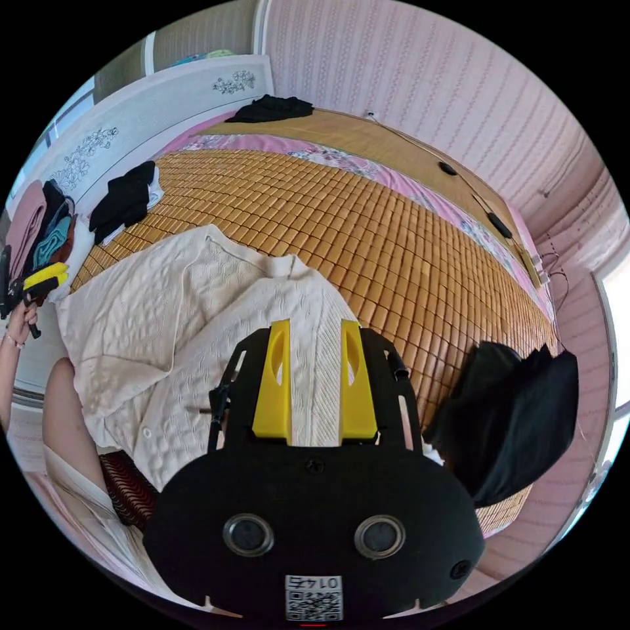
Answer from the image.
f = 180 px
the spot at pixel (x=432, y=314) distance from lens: 302 mm
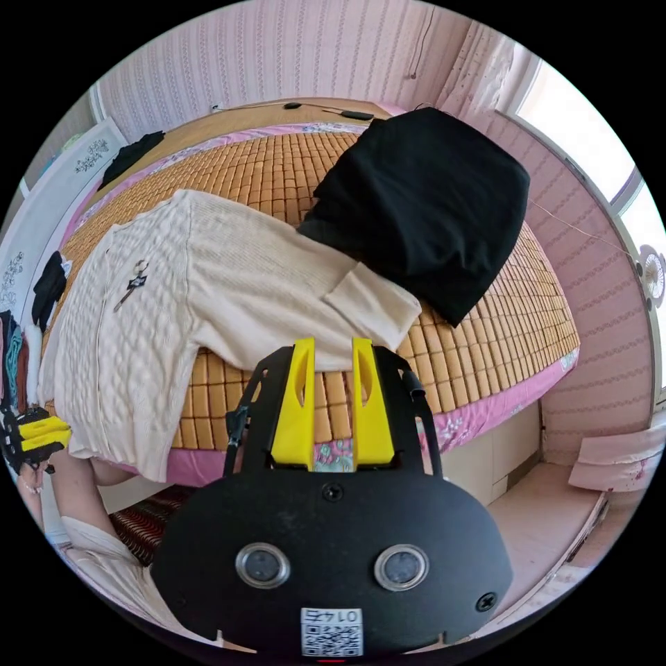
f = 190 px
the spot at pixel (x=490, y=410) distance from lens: 220 mm
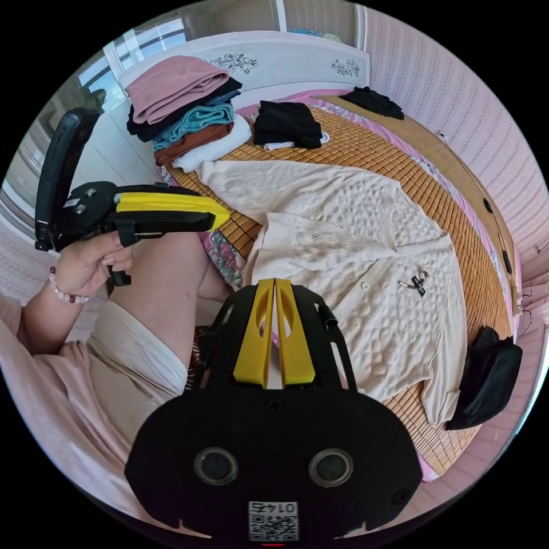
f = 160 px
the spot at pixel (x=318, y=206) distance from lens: 336 mm
